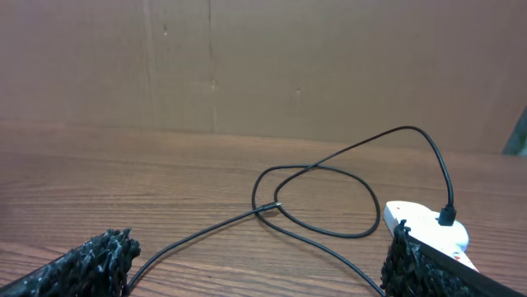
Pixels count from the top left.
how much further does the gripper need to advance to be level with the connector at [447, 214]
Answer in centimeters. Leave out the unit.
15.8
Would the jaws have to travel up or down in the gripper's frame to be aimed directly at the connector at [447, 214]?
down
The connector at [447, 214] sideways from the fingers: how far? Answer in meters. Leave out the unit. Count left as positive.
-0.199
